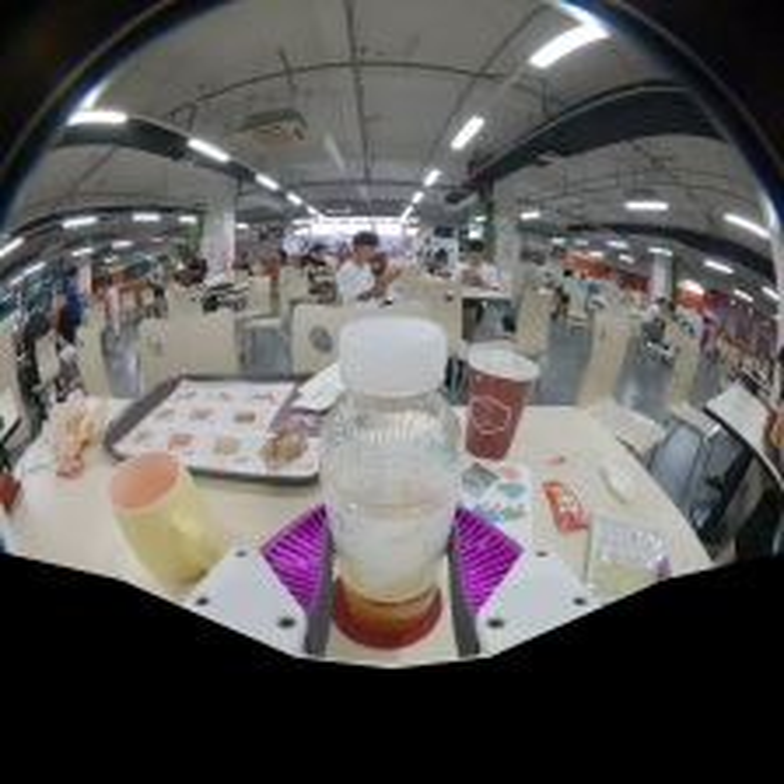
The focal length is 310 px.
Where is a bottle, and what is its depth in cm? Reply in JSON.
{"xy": [390, 446], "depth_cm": 9.3}
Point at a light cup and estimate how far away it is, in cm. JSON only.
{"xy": [159, 509], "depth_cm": 15.8}
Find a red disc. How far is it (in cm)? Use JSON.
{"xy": [341, 617], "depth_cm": 18.1}
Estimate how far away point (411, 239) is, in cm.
722.6
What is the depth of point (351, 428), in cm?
9.6
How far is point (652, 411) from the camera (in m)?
2.176
